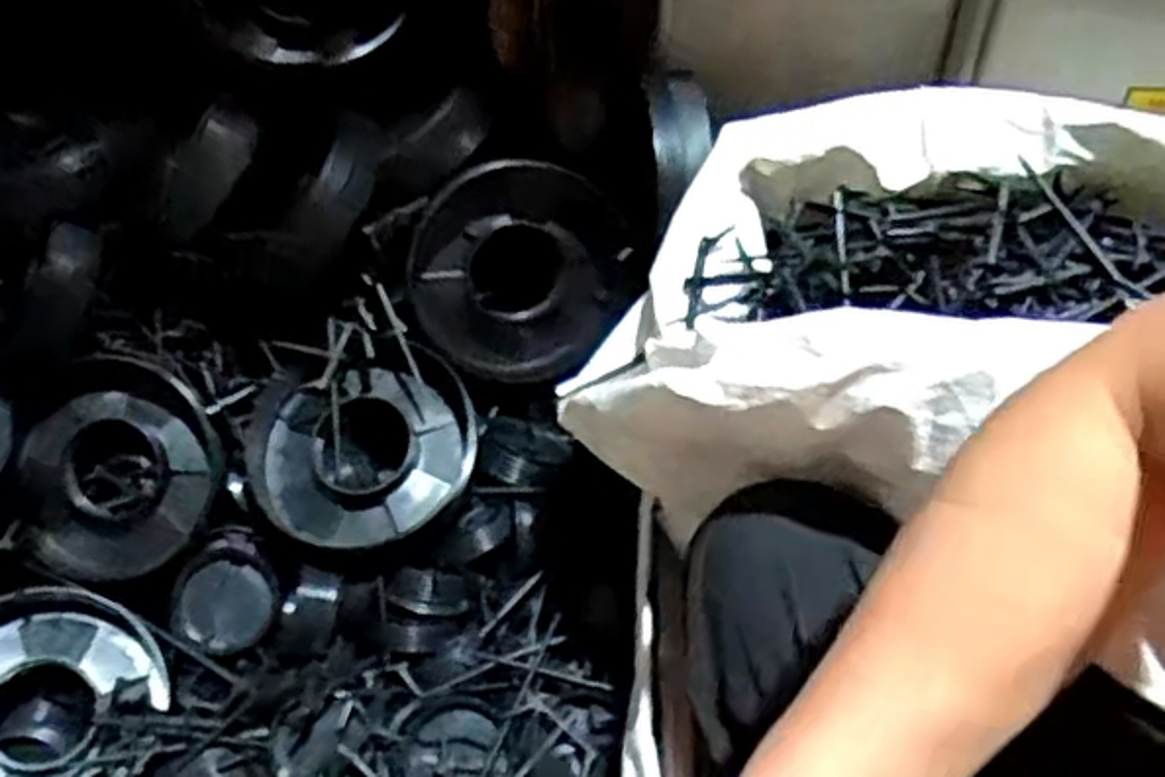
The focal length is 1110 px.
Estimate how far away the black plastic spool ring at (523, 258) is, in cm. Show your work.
Edges: (406, 264), (639, 264)
Actual span ~ 16.6 cm
Span in pixels = 639 - 406 = 233 px
Distance = focal length * actual span / span in pixels = 1110 * 16.6 / 233 = 79.1 cm
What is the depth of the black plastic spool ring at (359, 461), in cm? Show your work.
Edges: (244, 449), (477, 449)
Actual span ~ 16.6 cm
Span in pixels = 477 - 244 = 233 px
Distance = focal length * actual span / span in pixels = 1110 * 16.6 / 233 = 79.1 cm
